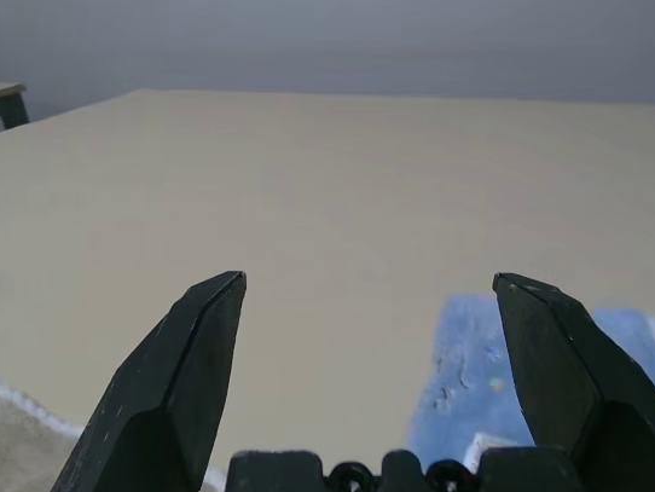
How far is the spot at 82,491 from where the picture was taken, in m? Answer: 0.063
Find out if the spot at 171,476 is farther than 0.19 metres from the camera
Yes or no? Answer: No
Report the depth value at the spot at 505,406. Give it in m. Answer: 0.214
